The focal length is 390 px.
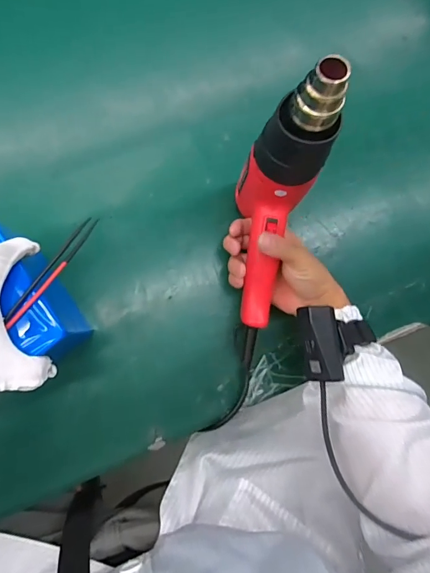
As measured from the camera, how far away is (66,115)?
489mm

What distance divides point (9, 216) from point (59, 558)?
0.37 m

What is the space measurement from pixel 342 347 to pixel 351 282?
0.14m

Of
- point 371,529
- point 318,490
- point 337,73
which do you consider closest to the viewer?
point 337,73

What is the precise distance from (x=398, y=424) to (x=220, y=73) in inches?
18.43

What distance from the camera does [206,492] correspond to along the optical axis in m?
0.48

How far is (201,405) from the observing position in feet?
1.55

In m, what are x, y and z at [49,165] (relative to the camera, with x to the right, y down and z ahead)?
(-0.222, -0.162, 0.473)

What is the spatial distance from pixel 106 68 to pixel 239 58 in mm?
197

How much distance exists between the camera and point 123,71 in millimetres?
501

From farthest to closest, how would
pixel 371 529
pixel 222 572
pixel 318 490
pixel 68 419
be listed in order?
pixel 318 490 > pixel 68 419 > pixel 371 529 > pixel 222 572

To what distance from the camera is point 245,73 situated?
523 mm

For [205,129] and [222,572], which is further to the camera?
[205,129]

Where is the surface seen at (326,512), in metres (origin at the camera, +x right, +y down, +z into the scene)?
(0.117, 0.236, 0.491)

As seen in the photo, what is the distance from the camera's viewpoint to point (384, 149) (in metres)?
0.54

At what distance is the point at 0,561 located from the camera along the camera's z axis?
1.439 ft

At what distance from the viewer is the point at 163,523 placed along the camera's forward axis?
1.505 feet

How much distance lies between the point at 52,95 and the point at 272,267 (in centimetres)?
38.6

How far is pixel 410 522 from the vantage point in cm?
35.7

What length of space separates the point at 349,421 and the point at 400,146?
377 millimetres

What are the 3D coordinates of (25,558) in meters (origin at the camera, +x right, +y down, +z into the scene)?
(-0.199, 0.274, 0.442)

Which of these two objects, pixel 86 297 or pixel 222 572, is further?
pixel 86 297

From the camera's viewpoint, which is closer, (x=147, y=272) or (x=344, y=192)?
(x=147, y=272)
